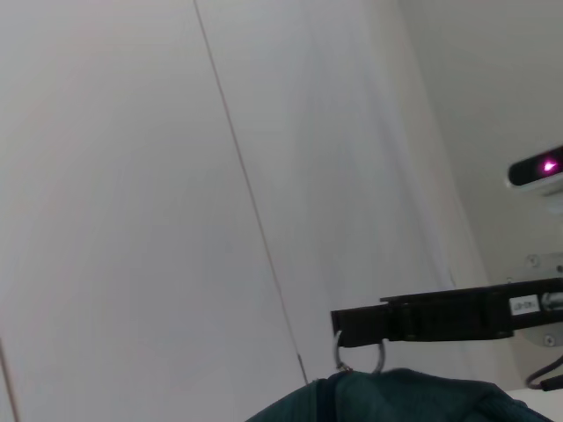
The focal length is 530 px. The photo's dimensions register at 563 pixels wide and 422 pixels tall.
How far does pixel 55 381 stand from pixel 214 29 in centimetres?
51.8

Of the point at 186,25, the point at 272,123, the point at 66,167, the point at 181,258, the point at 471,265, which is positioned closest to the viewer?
the point at 66,167

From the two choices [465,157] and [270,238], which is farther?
[465,157]

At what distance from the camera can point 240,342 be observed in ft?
2.036

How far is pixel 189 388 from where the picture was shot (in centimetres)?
53.9

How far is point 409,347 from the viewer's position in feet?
3.318

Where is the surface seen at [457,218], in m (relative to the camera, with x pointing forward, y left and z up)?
(1.547, -0.522, -0.014)

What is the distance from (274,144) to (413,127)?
0.736 meters

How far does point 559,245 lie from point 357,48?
837 millimetres

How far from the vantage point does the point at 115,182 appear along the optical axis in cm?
53.4

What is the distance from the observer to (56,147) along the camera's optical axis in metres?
0.489

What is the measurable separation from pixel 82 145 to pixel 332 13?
80.9 cm

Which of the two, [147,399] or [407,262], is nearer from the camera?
[147,399]

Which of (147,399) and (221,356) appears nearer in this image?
(147,399)

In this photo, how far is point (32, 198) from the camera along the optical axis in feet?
1.494

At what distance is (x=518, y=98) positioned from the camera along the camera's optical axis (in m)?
1.571

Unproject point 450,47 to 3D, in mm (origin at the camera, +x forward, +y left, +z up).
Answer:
(1653, -535, 510)

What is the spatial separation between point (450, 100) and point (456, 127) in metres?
0.086

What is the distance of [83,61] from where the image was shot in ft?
1.781

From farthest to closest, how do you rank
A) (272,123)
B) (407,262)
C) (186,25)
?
1. (407,262)
2. (272,123)
3. (186,25)

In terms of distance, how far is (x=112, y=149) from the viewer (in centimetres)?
54.2

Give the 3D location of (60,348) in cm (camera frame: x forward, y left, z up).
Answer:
(43.9, 17.5, -11.0)

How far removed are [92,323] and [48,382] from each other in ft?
0.203
